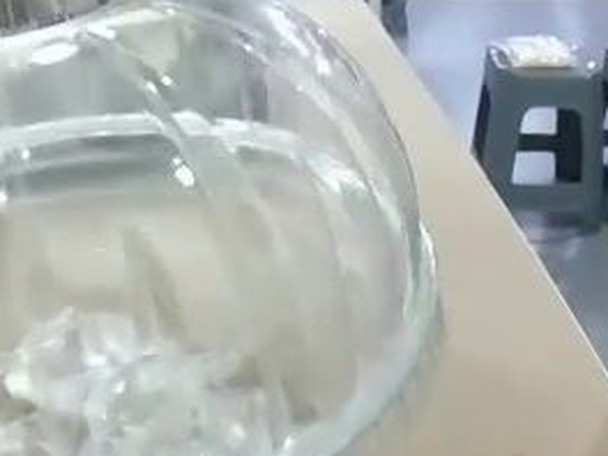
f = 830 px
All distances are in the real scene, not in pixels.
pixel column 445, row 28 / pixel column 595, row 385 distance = 11.4 ft.
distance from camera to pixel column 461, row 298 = 1.1 ft.
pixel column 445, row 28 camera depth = 11.8 ft.
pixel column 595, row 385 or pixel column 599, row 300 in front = Pixel column 595, row 385.
